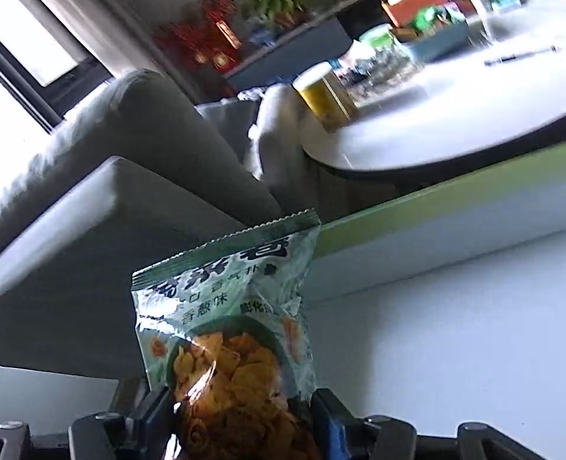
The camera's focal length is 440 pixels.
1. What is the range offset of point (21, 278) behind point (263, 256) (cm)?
~30 centimeters
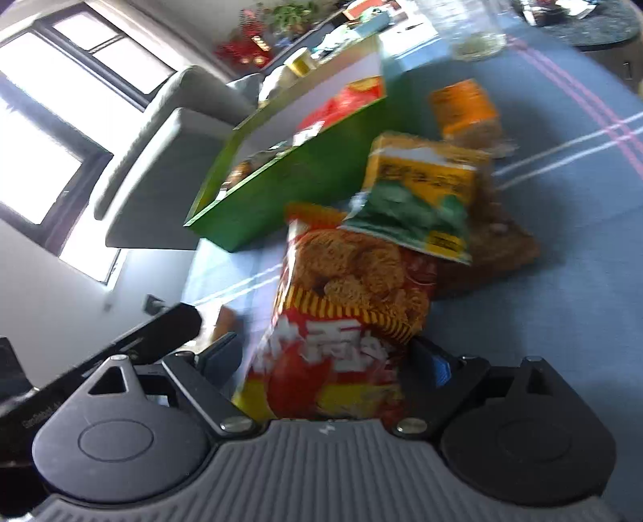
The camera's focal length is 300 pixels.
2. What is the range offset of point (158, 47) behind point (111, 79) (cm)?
~25 centimeters
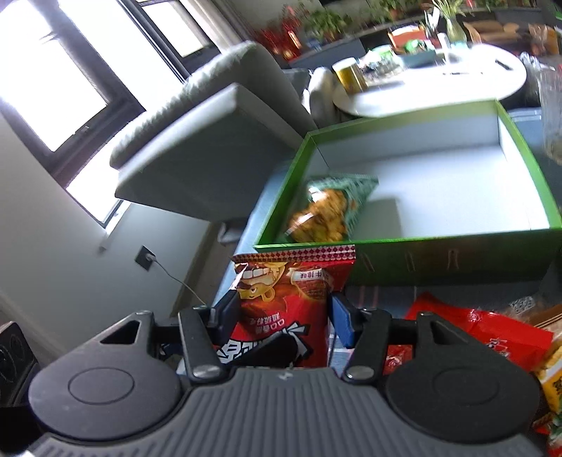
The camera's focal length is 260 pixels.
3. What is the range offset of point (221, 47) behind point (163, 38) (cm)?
~41 centimeters
